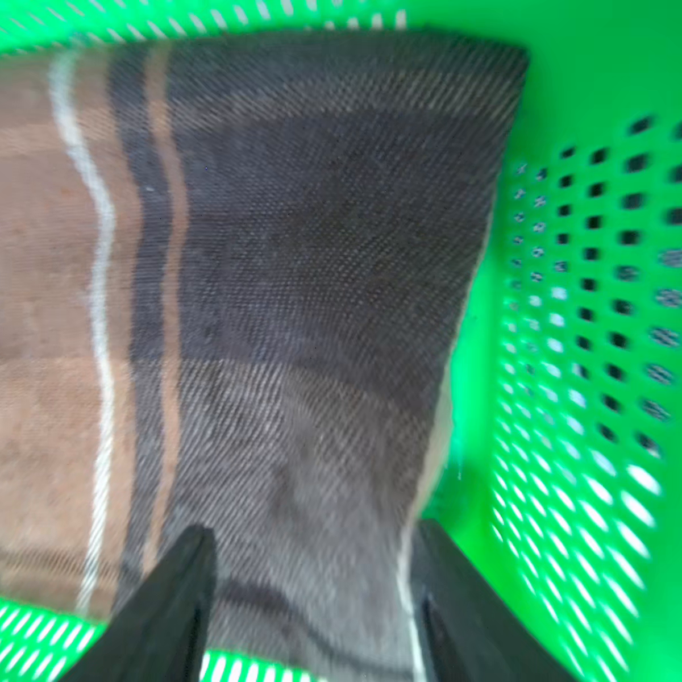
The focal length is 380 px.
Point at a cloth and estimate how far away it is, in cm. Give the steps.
Location: (179, 233)
Edge pixels: (58, 608), (158, 43)
Span in the image = sqrt((158 - 58)^2 + (608 - 43)^2) = 574 px
Physical span: about 21.3 cm
Distance = focal length * physical span / span in the image = 380 * 21.3 / 574 = 14.1 cm
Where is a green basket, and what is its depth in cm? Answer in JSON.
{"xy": [634, 500], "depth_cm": 9.7}
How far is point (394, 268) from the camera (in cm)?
12.2
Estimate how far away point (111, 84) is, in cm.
12.1
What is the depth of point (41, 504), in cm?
16.9
